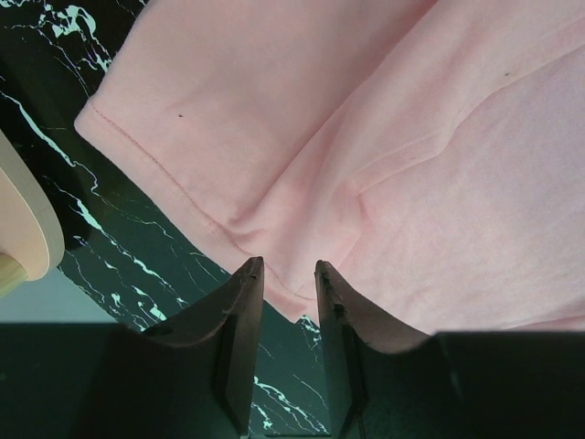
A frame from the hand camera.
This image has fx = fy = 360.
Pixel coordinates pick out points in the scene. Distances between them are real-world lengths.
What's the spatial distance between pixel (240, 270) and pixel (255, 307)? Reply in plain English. In the real scene, pixel (240, 270) and pixel (255, 307) are separated by 0.019m, point to point.
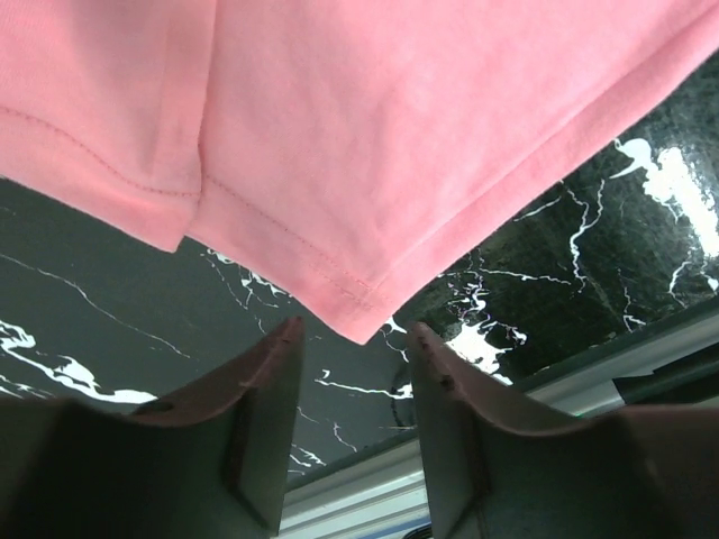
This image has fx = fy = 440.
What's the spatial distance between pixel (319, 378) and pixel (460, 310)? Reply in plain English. In the real scene, pixel (319, 378) and pixel (460, 310) are separated by 0.076m, point to point.
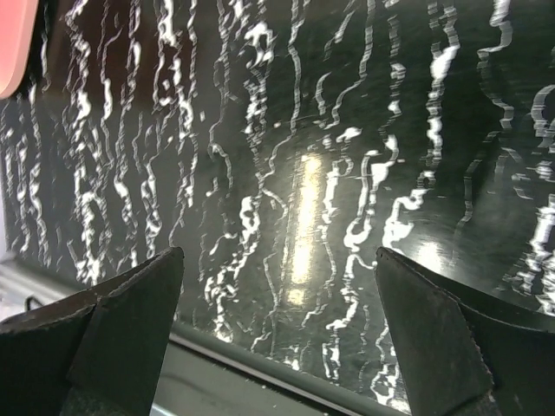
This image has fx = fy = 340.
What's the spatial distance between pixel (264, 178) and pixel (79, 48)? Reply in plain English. In the real scene, pixel (264, 178) and pixel (79, 48) are separated by 0.349m, point to point.
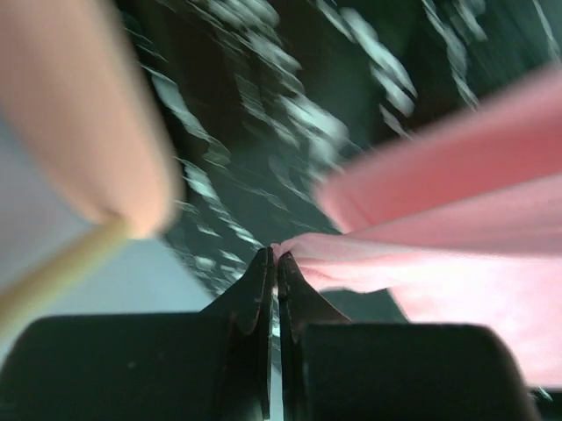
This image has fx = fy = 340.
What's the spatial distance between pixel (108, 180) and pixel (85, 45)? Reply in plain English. In the real scene, pixel (108, 180) and pixel (85, 45) are separated by 0.115m, point to point.
